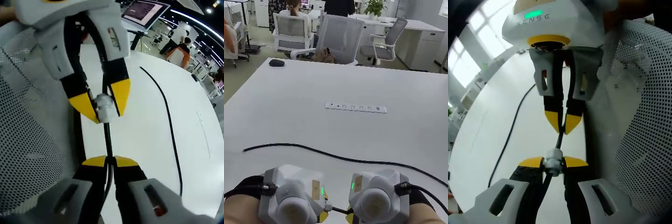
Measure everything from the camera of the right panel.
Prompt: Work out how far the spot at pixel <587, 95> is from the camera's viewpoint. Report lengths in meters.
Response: Approx. 0.107 meters

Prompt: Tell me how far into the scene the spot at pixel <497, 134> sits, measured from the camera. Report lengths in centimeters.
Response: Approx. 34.2 centimeters

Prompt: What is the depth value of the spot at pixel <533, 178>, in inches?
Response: Approx. 2.4 inches

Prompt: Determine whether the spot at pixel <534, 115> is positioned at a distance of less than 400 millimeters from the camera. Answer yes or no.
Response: Yes

